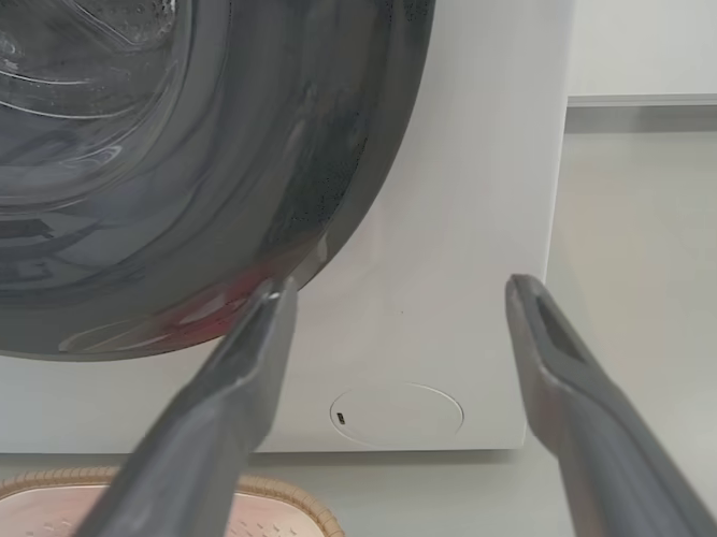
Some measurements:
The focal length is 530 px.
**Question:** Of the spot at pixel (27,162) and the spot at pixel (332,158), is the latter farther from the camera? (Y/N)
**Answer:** N

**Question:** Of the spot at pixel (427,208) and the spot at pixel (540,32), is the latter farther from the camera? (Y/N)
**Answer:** N

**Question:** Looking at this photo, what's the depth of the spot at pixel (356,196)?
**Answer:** It's 0.280 metres away.

